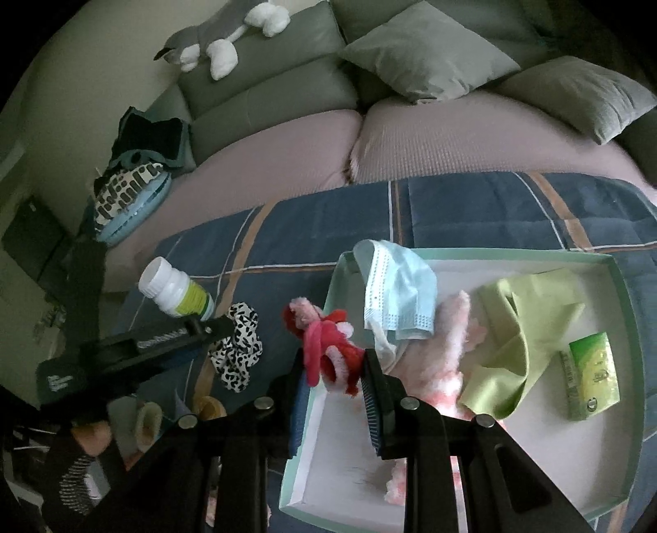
Query: Which has the larger depth value, the spot at (203, 232) or the spot at (168, 114)?
1: the spot at (203, 232)
2: the spot at (168, 114)
Result: 2
Query: For this image, determine the depth of the spot at (284, 434).
1: 2.7 inches
2: 1.9 inches
Result: 1
Query: i need the depth for the spot at (400, 344)
1: 13.1 inches
2: 7.0 inches
3: 3.7 inches
Result: 2
